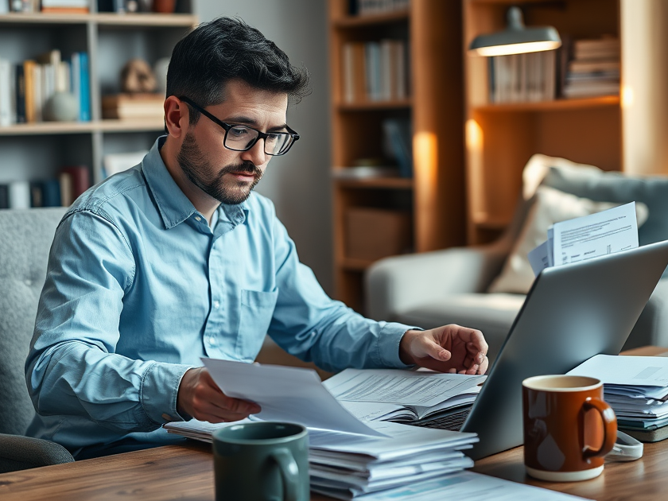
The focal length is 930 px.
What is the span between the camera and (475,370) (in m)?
1.31

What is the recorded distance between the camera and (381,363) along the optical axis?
1.46 m

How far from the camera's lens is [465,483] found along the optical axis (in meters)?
0.93

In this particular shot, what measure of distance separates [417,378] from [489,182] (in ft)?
9.41

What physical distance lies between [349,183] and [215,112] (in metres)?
3.06

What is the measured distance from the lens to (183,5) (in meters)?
4.03

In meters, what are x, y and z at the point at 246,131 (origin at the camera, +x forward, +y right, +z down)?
(1.43, -0.14, -0.18)

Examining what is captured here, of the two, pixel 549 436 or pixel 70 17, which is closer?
pixel 549 436

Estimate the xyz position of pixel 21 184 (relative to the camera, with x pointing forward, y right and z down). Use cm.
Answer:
(379, -129, -27)

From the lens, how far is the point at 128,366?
1.14 m

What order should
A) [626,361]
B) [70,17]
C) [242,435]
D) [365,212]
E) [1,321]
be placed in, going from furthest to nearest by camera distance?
[365,212], [70,17], [1,321], [626,361], [242,435]

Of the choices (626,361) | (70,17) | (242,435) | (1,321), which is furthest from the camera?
(70,17)

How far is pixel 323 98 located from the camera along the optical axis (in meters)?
4.93

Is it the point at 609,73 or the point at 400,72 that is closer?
the point at 609,73

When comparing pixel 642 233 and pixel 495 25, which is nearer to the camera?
pixel 642 233

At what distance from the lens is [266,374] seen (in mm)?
865

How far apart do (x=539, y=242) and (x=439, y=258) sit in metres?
0.41

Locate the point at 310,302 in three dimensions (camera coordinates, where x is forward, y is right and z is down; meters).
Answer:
(1.66, -0.04, 0.09)

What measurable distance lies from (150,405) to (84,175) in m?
2.90

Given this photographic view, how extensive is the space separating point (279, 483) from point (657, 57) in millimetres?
3095

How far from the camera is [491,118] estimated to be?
401cm

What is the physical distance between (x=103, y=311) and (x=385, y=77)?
127 inches

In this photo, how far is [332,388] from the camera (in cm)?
127
